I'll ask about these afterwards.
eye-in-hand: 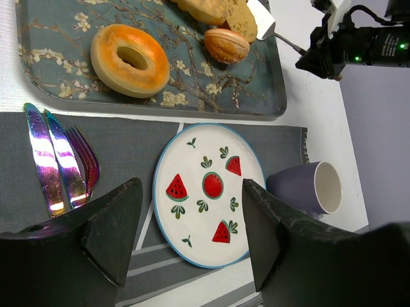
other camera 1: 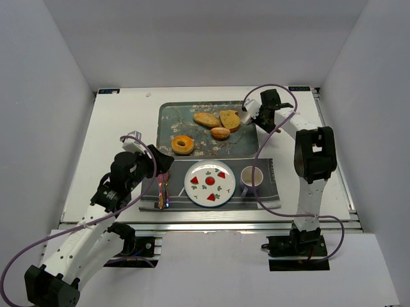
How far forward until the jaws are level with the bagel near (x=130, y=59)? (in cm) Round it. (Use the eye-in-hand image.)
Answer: 21 centimetres.
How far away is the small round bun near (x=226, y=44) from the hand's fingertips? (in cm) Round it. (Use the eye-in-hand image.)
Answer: 31 centimetres.
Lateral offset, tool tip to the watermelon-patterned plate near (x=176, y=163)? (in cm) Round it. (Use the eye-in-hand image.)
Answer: Left: 3 centimetres.
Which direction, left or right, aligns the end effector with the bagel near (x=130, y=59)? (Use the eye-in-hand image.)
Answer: Left.
